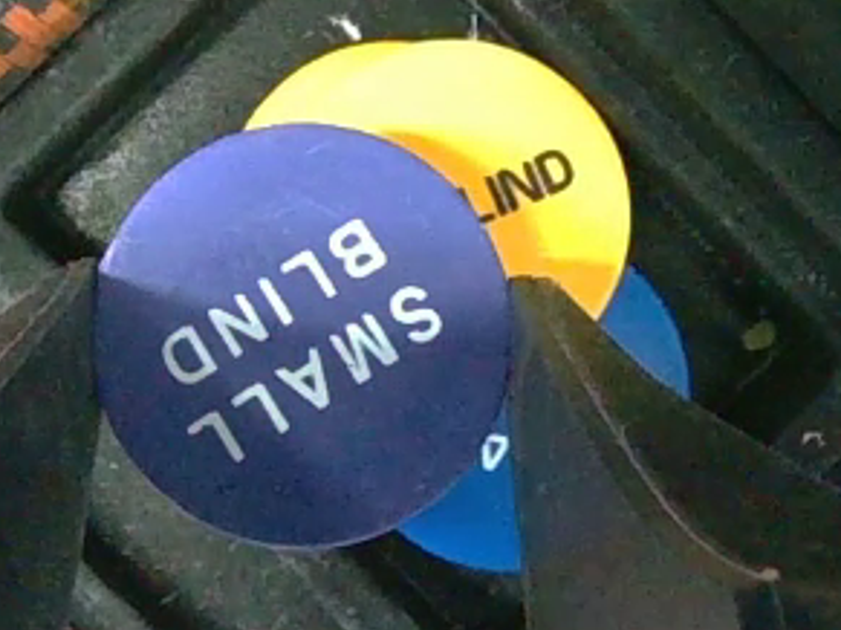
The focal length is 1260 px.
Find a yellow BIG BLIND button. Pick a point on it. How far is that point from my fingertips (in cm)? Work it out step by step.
Where the fingertips would meet: pixel (303, 299), depth ≈ 14.9 cm
Yellow BIG BLIND button: pixel (460, 102), depth ≈ 17.0 cm
Forward = object depth - fingertip depth = 17.0 - 14.9 = 2.1 cm
Right of the fingertips ≈ 2.0 cm
Down from the fingertips ≈ -2.4 cm
Total distance = sqrt(forward^2 + right^2 + down^2) = sqrt(2.1^2 + 2.0^2 + (-2.4)^2) = 3.8 cm
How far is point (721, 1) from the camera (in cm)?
14.2
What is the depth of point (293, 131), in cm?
14.1
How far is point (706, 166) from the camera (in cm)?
16.2
